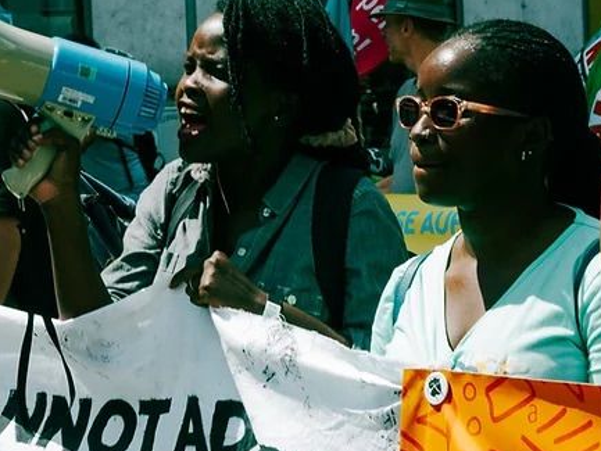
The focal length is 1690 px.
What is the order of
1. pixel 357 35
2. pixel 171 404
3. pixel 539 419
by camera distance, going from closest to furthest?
pixel 539 419 → pixel 171 404 → pixel 357 35

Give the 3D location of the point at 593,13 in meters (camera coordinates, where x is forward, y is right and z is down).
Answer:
(17.53, 2.99, -2.17)

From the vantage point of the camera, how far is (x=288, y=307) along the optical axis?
291 centimetres

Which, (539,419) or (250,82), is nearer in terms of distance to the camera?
(539,419)

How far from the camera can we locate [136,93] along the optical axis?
3.12 meters

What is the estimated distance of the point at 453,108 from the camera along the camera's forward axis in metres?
2.68

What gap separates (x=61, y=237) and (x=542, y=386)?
43.0 inches

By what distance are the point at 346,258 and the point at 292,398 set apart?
358mm

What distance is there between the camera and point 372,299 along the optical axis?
9.89 feet

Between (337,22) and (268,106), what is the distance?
531 centimetres

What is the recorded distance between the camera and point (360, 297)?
9.94 feet

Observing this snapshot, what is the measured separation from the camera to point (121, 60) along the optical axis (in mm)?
3130

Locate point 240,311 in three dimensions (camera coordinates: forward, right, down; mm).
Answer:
(2887, -102, 147)

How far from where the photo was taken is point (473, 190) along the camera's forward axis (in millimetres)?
2682

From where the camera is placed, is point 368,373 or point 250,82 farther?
point 250,82

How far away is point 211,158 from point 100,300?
345 millimetres

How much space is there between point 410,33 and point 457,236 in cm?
415

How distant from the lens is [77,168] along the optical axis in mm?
3131

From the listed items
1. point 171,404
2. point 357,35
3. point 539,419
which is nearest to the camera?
point 539,419

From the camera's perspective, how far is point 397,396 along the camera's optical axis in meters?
2.64

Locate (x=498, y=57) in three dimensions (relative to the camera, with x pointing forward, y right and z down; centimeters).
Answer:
(271, 31, -27)

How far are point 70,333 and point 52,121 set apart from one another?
15.5 inches

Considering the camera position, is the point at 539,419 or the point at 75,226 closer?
the point at 539,419
